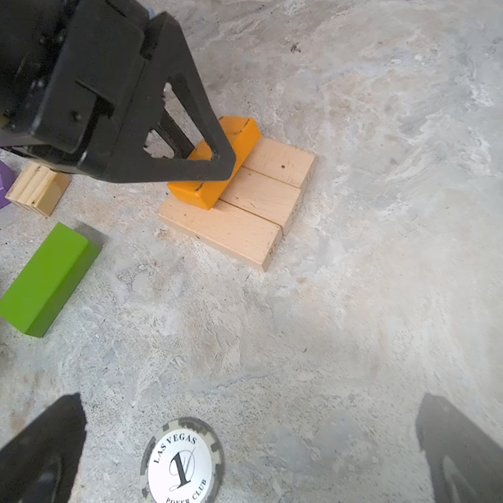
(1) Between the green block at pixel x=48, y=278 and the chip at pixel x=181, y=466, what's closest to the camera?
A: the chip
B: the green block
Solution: A
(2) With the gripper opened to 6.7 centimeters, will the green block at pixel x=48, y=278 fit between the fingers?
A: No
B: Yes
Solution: B
